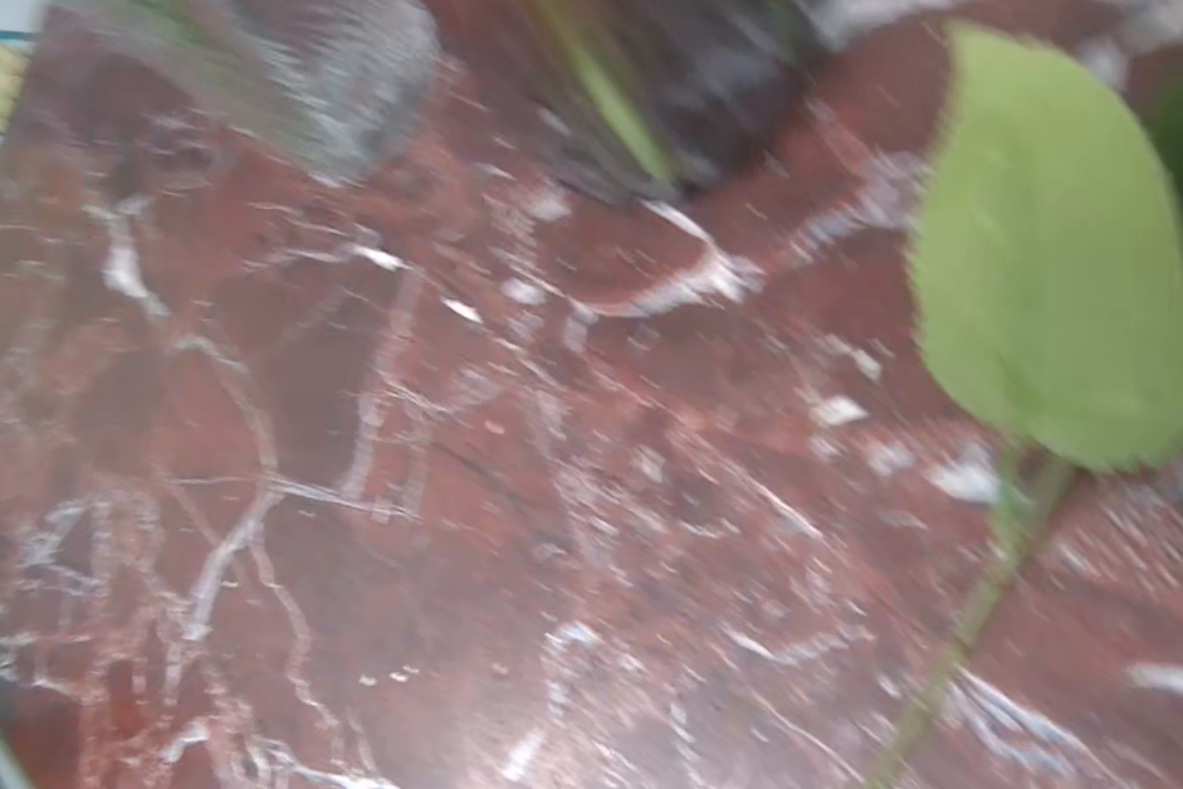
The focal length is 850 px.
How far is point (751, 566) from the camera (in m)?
0.249
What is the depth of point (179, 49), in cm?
31.1
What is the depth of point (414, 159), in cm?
36.2
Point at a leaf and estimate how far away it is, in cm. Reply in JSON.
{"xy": [1052, 254], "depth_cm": 17.5}
